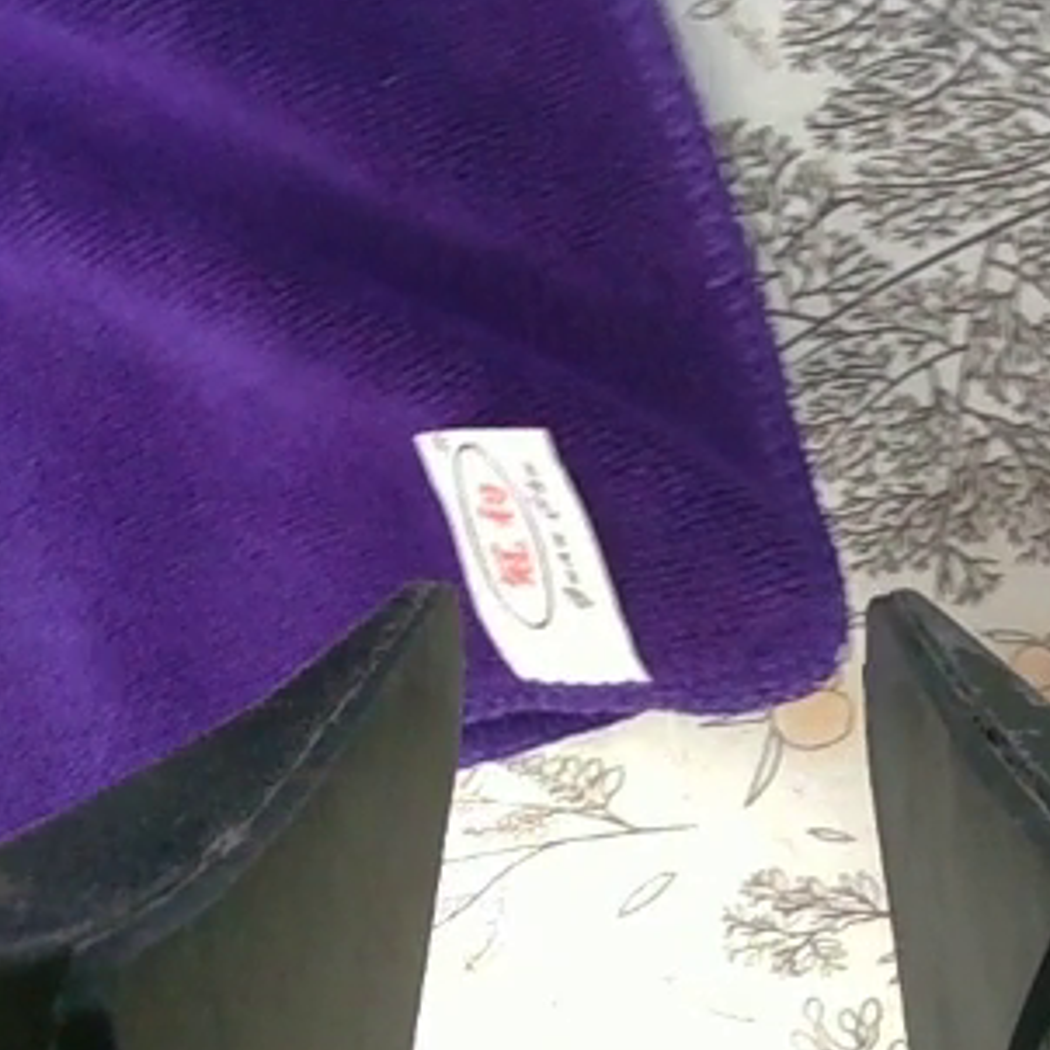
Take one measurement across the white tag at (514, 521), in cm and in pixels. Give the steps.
Physical size ≈ 3.5 cm
Edges: (480, 431), (575, 681)
Size in the image = √((575 − 480)² + (681 − 431)²) = 267 px
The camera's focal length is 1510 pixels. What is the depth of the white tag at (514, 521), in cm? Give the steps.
Distance from the camera = focal length × physical size ÷ size in the image = 1510 × 3.5 ÷ 267 = 19.8 cm
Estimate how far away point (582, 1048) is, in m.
0.22
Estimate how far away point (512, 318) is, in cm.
18.4
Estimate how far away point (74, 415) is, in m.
0.20
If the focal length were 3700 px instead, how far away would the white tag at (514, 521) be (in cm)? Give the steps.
Distance from the camera = focal length × physical size ÷ size in the image = 3700 × 3.5 ÷ 267 = 48.5 cm
